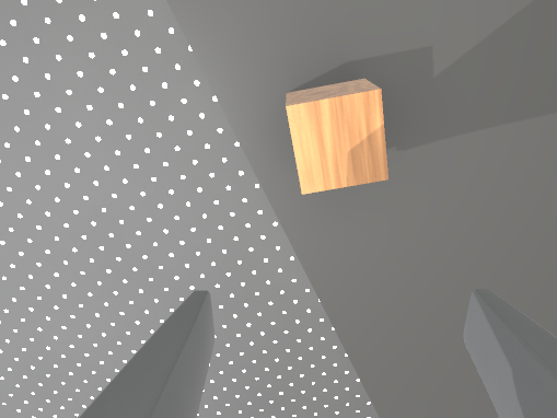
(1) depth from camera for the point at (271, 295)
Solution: Estimated at 8.0 inches.
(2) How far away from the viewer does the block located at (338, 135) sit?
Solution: It's 5.5 inches away.
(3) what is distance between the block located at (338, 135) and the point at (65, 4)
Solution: Best guess: 4.3 inches.
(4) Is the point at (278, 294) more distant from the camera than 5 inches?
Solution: yes
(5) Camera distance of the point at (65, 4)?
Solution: It's about 6.1 inches away.
